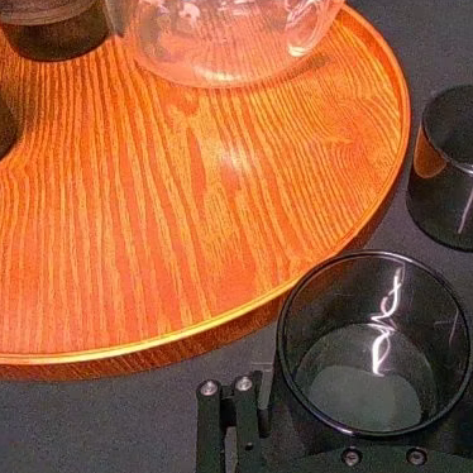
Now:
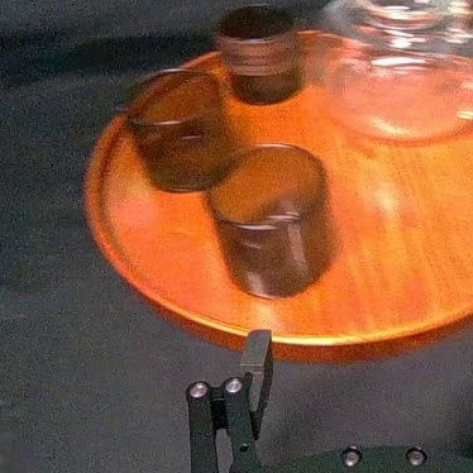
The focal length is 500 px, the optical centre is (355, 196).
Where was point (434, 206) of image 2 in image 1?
[265, 162]
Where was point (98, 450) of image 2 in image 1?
out of view
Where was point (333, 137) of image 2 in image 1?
[146, 92]
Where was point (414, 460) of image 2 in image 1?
on the gripper
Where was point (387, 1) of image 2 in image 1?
out of view
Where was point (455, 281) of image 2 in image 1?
[289, 248]
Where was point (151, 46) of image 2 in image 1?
out of view
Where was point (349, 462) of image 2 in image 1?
on the gripper
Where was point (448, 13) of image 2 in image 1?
out of view
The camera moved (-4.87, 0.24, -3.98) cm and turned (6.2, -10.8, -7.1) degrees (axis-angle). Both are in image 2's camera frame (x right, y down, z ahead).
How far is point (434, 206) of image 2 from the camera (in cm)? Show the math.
In image 1: (265, 162)
Lens distortion: small
Without the rotation = (265, 162) rotated by (-6.2, 10.8, 7.1) degrees = (362, 211)
Parallax in x = 362 - 434 = -72 px
Pixels from centre = 362 - 355 = 7 px
Depth = (focal length * move right - pixels from centre * move ahead) / parallax = (500 * (-4.87) - 7 * (-3.98)) / (-72) = (-2435 - (-27.86)) / (-72) = -2407.14 / (-72) = 33.4 cm
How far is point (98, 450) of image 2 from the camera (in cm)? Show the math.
In image 1: out of view, so can't triangulate
Estimated depth ~ 22.5 cm
